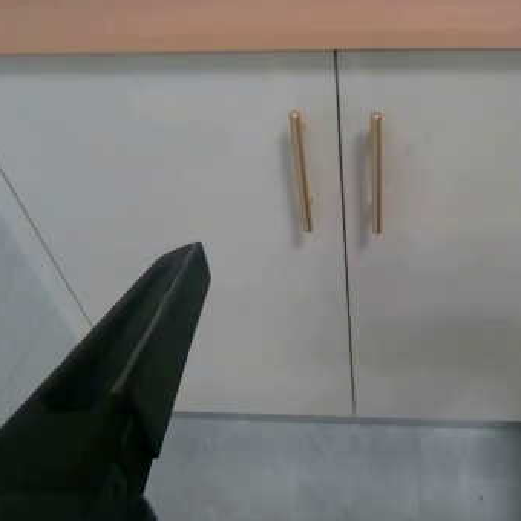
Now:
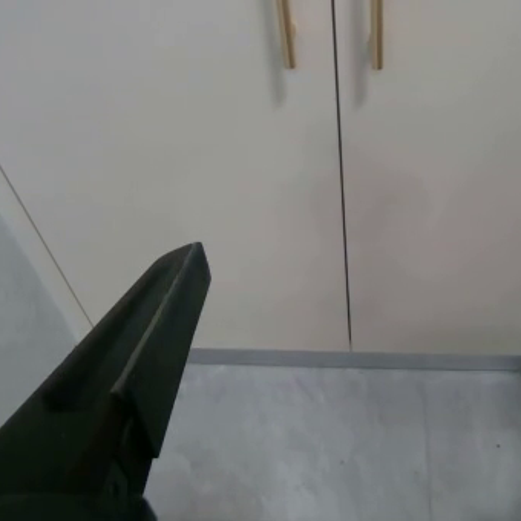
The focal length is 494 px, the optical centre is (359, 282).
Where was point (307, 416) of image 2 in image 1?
[316, 469]
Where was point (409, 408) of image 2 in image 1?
[405, 463]
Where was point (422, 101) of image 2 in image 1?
[413, 246]
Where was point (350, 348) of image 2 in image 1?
[353, 412]
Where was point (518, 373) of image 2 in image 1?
[502, 430]
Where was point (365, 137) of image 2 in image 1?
[367, 269]
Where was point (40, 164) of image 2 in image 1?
[98, 282]
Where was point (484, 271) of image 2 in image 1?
[467, 361]
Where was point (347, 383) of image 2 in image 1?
[350, 439]
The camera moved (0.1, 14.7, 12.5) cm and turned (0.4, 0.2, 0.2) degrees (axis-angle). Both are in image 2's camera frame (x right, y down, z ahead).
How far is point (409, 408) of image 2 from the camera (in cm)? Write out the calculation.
Match in image 1: (405, 463)
Lens distortion: small
Corrected for the turn = (405, 463) rotated by (-0.4, -0.2, -0.2) degrees = (404, 467)
Disparity in y = 467 - 408 = 59 px
Pixels from centre = 467 - 282 = 185 px
Depth = (focal length * move down - pixels from centre * move ahead) / disparity = (494 * 14.7 - 185 * 12.5) / 59 = (7261.8 - 2312.5) / 59 = 4949.3 / 59 = 83.9 cm
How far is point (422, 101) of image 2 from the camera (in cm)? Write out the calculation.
Match in image 1: (413, 246)
Lens distortion: small
Corrected for the turn = (413, 246) rotated by (-0.4, -0.2, -0.2) degrees = (411, 249)
Disparity in y = 249 - 101 = 148 px
Pixels from centre = 249 - 282 = -33 px
Depth = (focal length * move down - pixels from centre * move ahead) / disparity = (494 * 14.7 - (-33) * 12.5) / 148 = (7261.8 - (-412.5)) / 148 = 7674.3 / 148 = 51.9 cm
